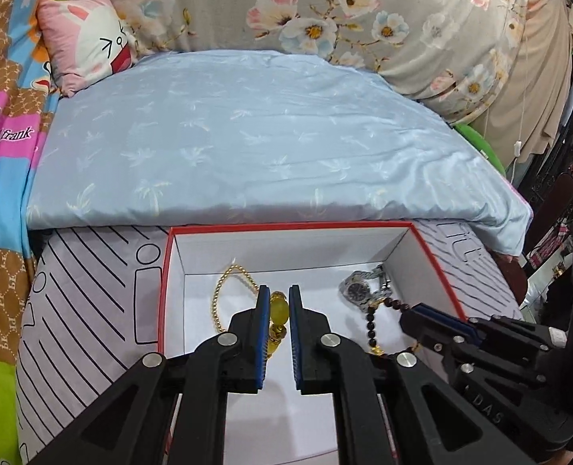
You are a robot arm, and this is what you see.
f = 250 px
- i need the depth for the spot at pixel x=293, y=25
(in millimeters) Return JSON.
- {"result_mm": 680}
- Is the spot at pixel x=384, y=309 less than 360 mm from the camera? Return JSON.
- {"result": true}
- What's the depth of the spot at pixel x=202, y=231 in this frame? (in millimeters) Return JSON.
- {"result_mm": 181}
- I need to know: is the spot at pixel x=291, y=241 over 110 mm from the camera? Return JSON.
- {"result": true}
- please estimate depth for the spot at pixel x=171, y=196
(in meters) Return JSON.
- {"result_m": 0.231}
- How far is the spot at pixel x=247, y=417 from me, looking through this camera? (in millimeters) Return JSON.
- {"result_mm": 145}
